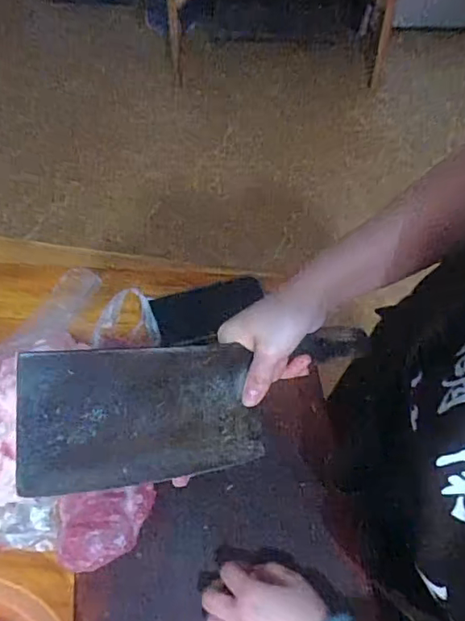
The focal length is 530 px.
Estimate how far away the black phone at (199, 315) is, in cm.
68.6
